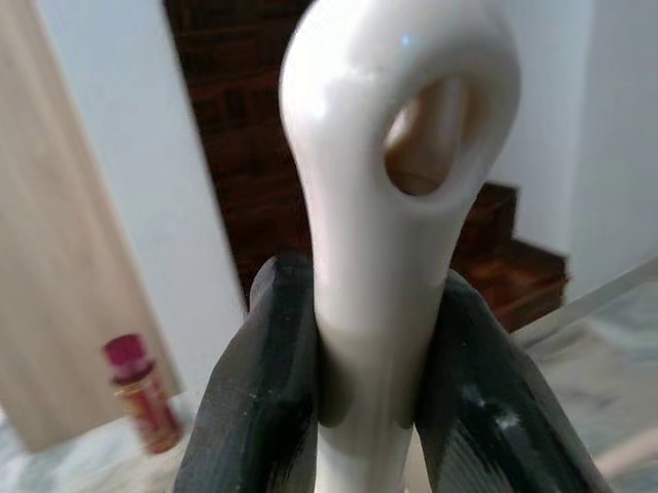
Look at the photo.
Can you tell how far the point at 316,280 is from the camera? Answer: 6.6 cm
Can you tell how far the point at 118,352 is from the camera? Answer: 91.6 cm
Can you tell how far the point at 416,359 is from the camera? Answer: 7.0 cm
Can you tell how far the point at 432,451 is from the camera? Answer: 7.0 cm
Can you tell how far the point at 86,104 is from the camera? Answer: 56.5 cm
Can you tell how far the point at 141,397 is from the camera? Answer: 93.0 cm
